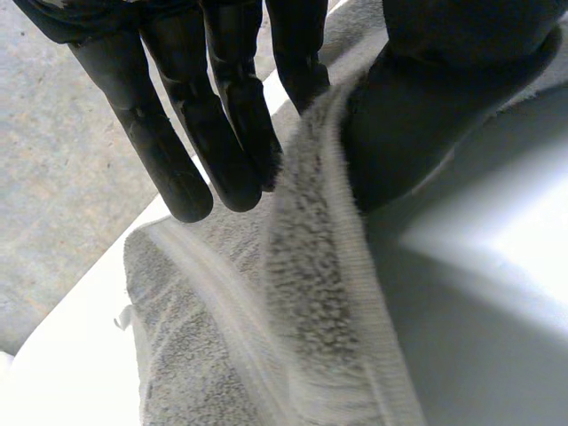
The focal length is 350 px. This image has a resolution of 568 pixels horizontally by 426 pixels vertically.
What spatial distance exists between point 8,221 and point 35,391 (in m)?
0.29

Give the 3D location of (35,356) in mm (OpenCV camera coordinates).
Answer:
(-376, 211, 519)

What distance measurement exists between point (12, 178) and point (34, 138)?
0.07 metres

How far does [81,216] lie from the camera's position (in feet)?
2.03

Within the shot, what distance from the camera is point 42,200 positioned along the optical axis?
1.928 ft

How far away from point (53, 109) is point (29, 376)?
411 millimetres

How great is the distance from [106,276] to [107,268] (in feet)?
0.08

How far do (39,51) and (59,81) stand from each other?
0.05 m

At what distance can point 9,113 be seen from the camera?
54.6cm

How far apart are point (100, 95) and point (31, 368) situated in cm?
44.3

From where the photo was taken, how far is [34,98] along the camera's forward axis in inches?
21.92

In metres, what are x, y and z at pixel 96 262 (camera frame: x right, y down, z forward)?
(-0.346, 0.085, 0.636)

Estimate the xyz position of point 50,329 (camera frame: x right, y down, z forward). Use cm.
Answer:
(-37.9, 18.4, 55.8)

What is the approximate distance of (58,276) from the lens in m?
0.62

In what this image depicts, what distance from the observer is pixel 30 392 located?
44.4 centimetres

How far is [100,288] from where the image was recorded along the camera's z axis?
21.18 inches

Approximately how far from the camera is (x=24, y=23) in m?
0.54

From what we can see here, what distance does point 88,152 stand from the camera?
1.985 ft
